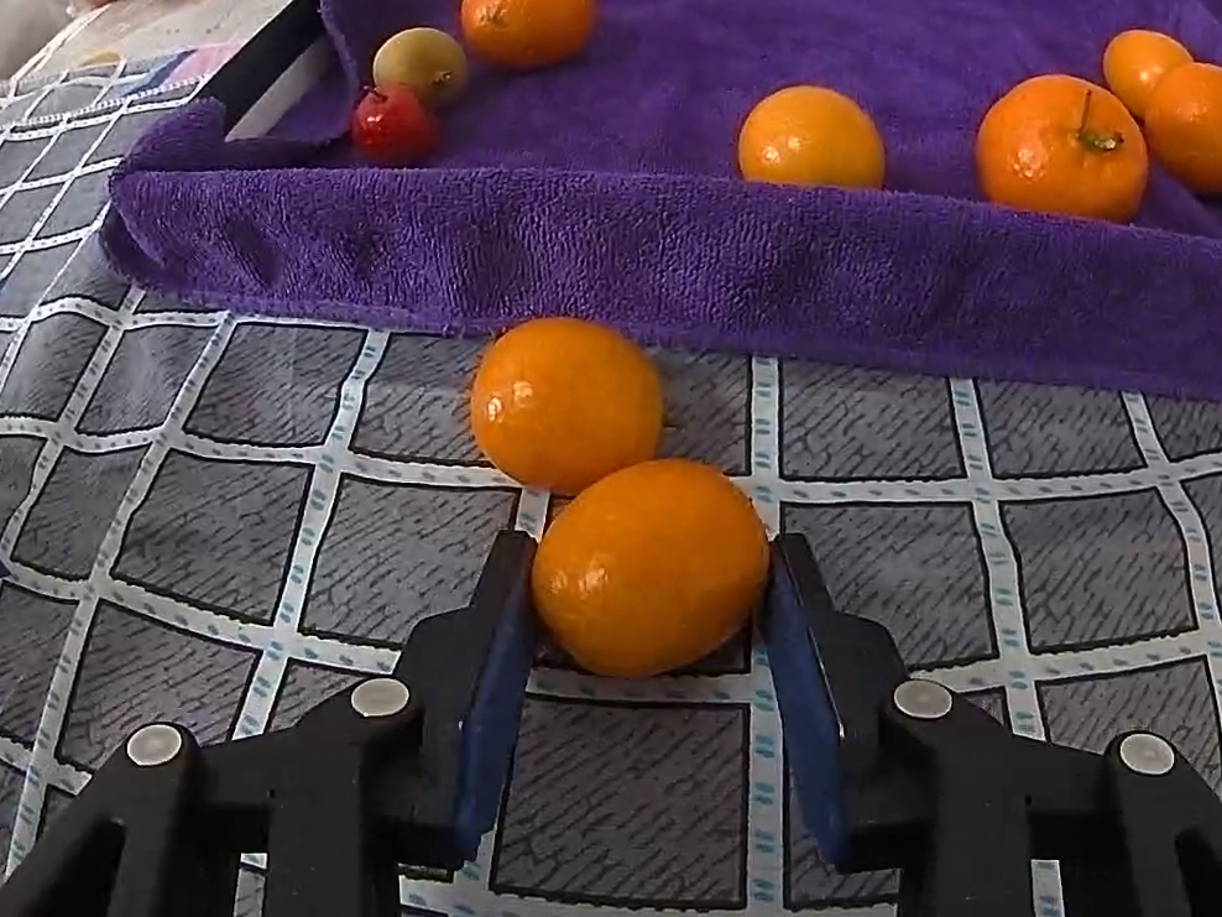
Query: Suppose an object were set at the exact midpoint of the small red fruit at x=392, y=130 and the big orange at x=653, y=566. Would it show up left of the small red fruit at x=392, y=130 in the image?
Result: no
Query: If the gripper ignored the item closer to the image's bottom edge, which of the big orange at x=653, y=566 or the small red fruit at x=392, y=130 would it pick?
Result: the small red fruit
Query: If both were the same real size, which would look smaller in the photo: the big orange at x=653, y=566 or the small red fruit at x=392, y=130?
Result: the small red fruit
Query: First claim: the small red fruit at x=392, y=130 is not nearer the camera than the big orange at x=653, y=566. Second claim: the big orange at x=653, y=566 is not nearer the camera than the small red fruit at x=392, y=130. Which is mistaken, the first claim or the second claim?
Result: the second claim
